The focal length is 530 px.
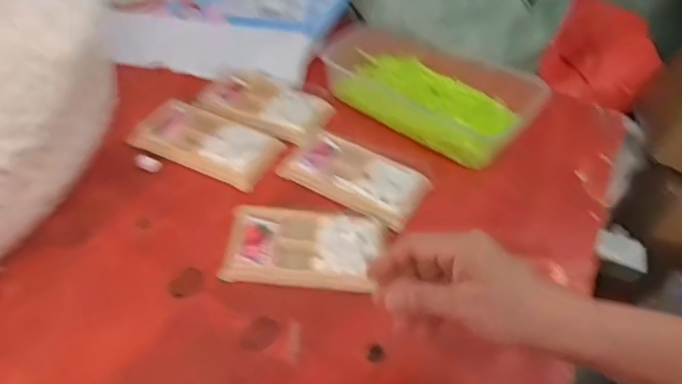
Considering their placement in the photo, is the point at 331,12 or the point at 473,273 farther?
the point at 331,12

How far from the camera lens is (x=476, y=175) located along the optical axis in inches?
22.14

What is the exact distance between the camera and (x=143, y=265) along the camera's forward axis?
455 mm

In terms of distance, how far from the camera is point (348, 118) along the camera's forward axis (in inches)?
24.15

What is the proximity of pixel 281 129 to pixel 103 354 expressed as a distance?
0.940ft

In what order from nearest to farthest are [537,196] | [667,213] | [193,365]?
[193,365] → [537,196] → [667,213]

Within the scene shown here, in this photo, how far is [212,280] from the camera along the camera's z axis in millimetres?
446

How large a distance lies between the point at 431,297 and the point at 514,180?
0.274 m

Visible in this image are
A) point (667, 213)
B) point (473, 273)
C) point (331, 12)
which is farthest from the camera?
point (667, 213)

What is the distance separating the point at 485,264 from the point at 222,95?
0.388 metres

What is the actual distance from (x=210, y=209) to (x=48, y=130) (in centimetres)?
14.9

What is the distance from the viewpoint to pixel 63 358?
38.9 centimetres

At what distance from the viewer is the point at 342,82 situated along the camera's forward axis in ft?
1.995

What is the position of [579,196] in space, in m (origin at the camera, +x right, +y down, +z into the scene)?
(0.251, 0.005, 0.563)

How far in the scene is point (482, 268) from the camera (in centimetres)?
33.2

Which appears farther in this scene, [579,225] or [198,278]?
[579,225]

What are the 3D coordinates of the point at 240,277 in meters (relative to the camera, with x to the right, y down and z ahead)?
(-0.085, 0.072, 0.450)

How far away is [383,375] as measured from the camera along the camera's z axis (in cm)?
40.4

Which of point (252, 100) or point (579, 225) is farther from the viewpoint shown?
point (252, 100)

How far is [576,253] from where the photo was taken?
20.00 inches

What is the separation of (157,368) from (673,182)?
3.153 ft

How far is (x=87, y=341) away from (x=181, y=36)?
419 millimetres

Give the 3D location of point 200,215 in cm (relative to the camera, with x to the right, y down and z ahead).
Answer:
(-13.0, 2.2, 49.7)
